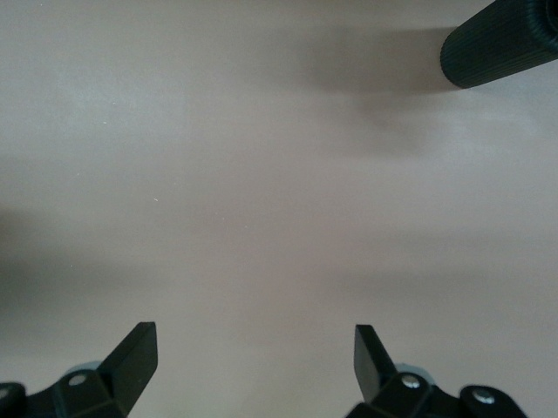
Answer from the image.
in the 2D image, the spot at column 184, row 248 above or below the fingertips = Above.
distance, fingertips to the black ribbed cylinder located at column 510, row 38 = 41 centimeters.
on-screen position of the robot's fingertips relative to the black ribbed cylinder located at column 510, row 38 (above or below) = Below.
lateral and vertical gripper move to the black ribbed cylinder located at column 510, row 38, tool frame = Right 26 centimeters; up 22 centimeters.
